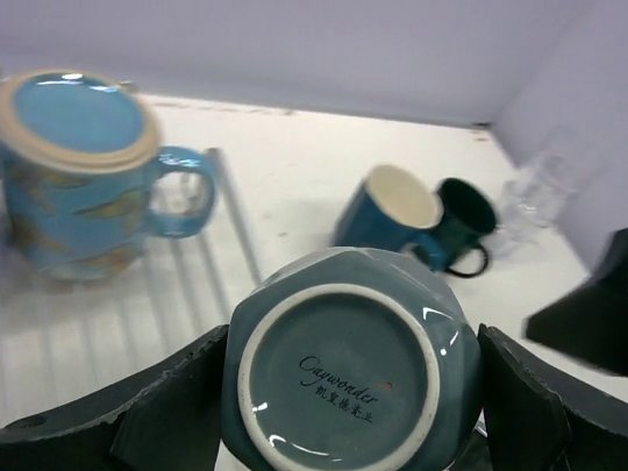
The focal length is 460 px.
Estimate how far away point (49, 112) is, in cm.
24.3
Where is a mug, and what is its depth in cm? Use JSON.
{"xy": [84, 159], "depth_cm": 23.8}
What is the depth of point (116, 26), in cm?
46.7
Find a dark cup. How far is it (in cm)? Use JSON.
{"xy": [450, 235], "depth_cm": 53.0}
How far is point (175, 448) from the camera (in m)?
0.108
